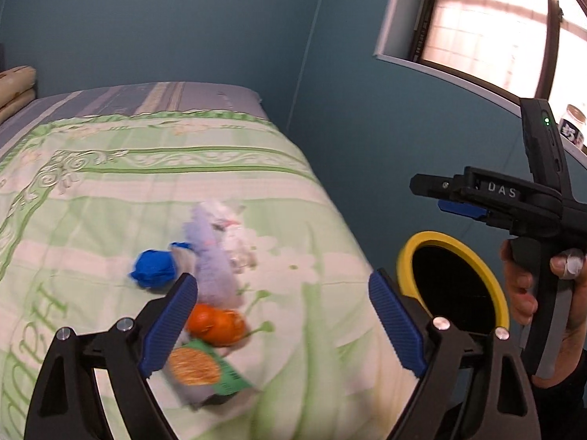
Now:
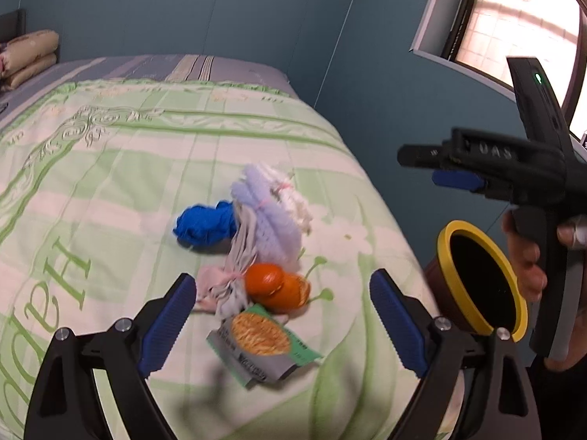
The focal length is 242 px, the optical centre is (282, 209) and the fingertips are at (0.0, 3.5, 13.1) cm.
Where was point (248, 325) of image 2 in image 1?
[182, 359]
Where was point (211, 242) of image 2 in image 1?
[162, 283]
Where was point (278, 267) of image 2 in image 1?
[210, 307]
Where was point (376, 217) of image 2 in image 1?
[328, 242]
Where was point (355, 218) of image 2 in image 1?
[304, 246]
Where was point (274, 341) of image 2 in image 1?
[203, 373]
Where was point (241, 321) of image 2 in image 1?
[177, 355]
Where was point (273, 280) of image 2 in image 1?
[205, 319]
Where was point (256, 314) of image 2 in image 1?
[192, 349]
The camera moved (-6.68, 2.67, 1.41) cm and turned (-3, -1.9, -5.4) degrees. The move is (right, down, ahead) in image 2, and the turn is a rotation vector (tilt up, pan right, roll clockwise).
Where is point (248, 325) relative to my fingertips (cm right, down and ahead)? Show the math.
In image 1: (182, 359)
Lens distortion: too large to triangulate
Depth by eye ≈ 15.9 cm
Right of the camera ≈ -2.5 cm
Down from the camera ≈ 8.4 cm
Offset = (right, down, depth) - fingertips = (-2.5, 8.4, 15.9) - (0.0, 3.5, 13.1) = (-2.5, 4.9, 2.8) cm
Between the fingers? no
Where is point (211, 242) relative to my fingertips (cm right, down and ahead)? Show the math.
In image 1: (162, 283)
Lens distortion: too large to triangulate
Depth by eye ≈ 24.1 cm
Right of the camera ≈ -7.3 cm
Down from the camera ≈ 3.4 cm
Offset = (right, down, depth) - fingertips = (-7.3, 3.4, 24.1) - (0.0, 3.5, 13.1) = (-7.3, -0.1, 11.0) cm
Between the fingers? no
